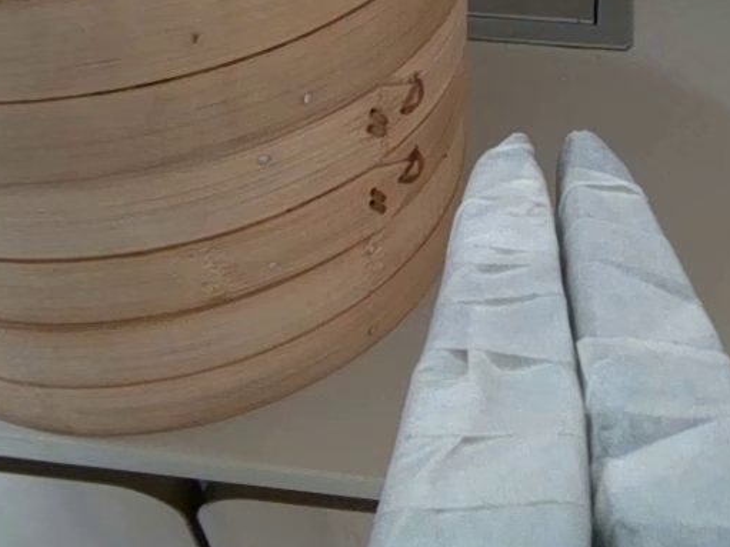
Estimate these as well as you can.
Quick one: pixel column 406, row 233 nearer the lens than pixel column 76, row 123?
Nope.
Depth comparison between pixel column 162, row 490 and pixel column 289, row 177: which is farther?
pixel column 162, row 490
What's the as-the-crow-flies distance from pixel column 325, row 420 to pixel column 76, row 123, in cm?
15.4
How far does the camera sit from pixel column 205, row 214, in cm?
27.8
How far away from the viewer does pixel column 92, row 410 sit, in cm?
34.1
Does the gap between the lens and pixel column 325, row 420 exceed 70 cm?
Nope.
How far is pixel column 289, row 177 from pixel column 406, row 233, in cm?
6.8
Estimate the real-world distance between pixel column 92, row 410 and pixel column 162, row 490. Answer in cm.
4.6
